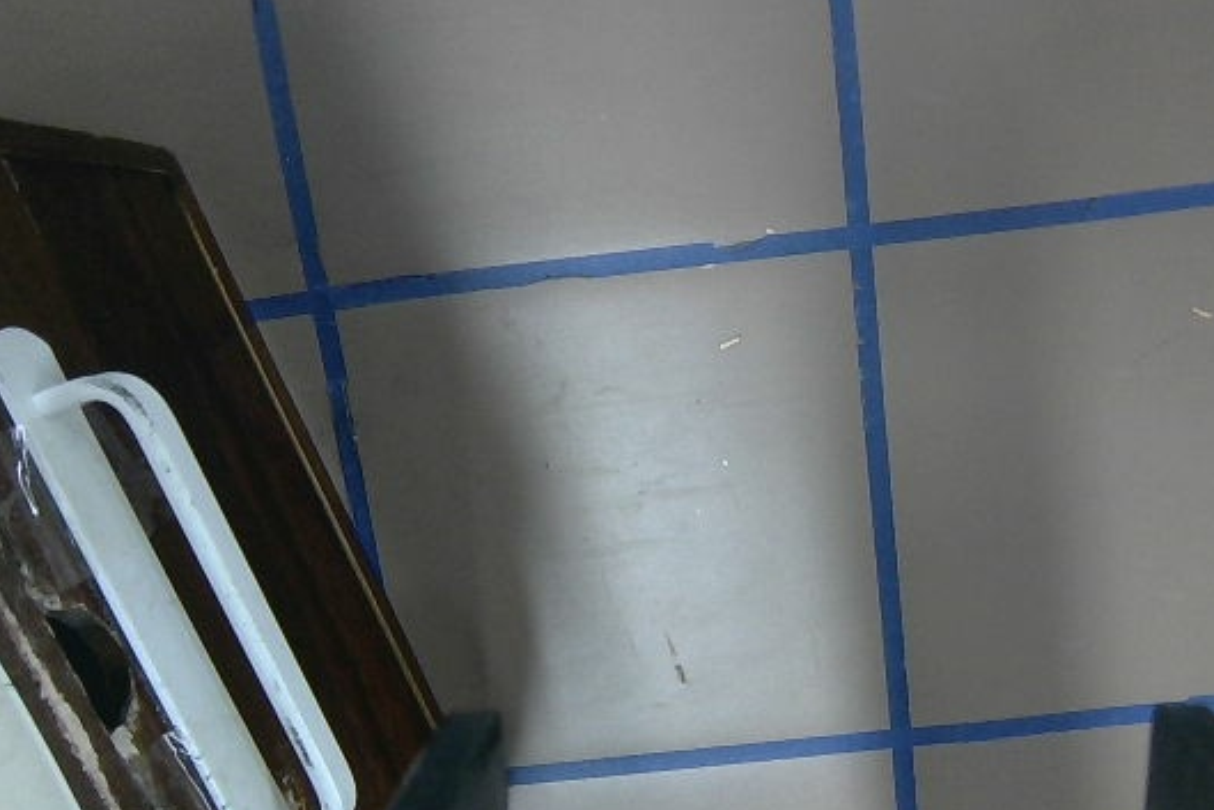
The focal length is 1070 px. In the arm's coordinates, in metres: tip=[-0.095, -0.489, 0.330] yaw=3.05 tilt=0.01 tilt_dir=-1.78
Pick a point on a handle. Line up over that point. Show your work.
Handle: at (44, 402)
Spot straight below the gripper: (789, 417)
Offset right in the picture ≈ -0.219 m
Offset up in the picture ≈ 0.031 m
Picture right, in the arm's axes = (cos(yaw), sin(yaw)) = (cos(3.05), sin(3.05)) = (-0.996, 0.091)
Picture up, in the arm's axes = (-sin(yaw), cos(yaw)) = (-0.091, -0.996)
Move = offset right × picture right + offset up × picture up = -0.219 × (-0.996, 0.091) + 0.031 × (-0.091, -0.996) = (0.215, -0.051) m
Goal = tip + move = (-0.095, -0.489) + (0.215, -0.051) = (0.120, -0.540) m
Length of the move = √(0.215² + (-0.051)²) = 0.221 m
Lined up before the move (within 0.02 m)? 0.221 ≥ 0.02, so no
